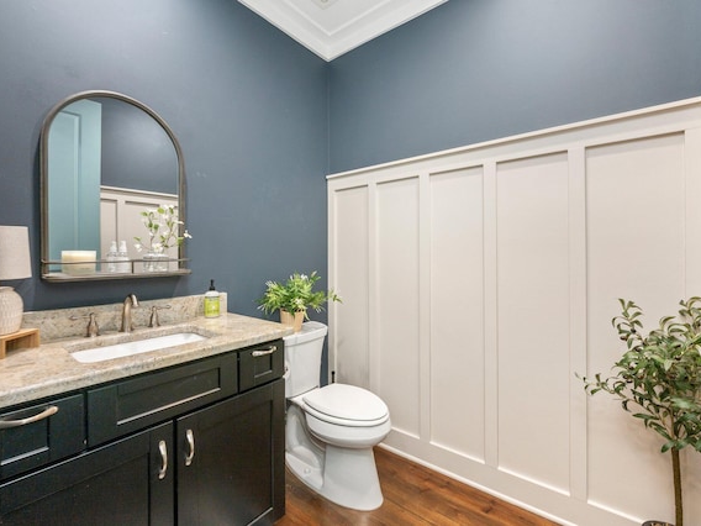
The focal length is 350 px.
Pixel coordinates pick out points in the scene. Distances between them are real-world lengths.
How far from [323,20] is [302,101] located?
543 millimetres

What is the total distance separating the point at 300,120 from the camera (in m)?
2.45

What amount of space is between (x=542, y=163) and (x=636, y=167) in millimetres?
365

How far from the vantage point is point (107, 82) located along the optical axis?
157cm

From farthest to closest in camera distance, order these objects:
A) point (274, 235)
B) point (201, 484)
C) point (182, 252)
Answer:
point (274, 235), point (182, 252), point (201, 484)

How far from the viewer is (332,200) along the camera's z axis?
261cm

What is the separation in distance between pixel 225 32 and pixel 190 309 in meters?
1.59

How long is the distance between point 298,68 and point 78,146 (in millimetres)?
1508

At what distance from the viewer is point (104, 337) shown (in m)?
1.47

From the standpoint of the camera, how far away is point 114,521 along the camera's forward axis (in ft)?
3.53

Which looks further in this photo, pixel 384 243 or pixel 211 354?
pixel 384 243

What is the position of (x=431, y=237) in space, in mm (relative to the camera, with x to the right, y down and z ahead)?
(483, -151, 2082)

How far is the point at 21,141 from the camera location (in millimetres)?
1360

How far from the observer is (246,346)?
1.43m

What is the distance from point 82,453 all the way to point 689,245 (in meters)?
2.25

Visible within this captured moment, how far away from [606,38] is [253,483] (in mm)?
2488

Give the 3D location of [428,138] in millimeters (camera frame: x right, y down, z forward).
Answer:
(475, -752, 2113)

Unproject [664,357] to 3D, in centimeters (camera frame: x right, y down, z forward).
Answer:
(113, 34, 126)

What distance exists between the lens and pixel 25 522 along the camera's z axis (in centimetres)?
92

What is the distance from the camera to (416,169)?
2135mm

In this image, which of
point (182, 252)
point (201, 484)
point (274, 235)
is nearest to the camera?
point (201, 484)

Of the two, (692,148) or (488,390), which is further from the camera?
(488,390)
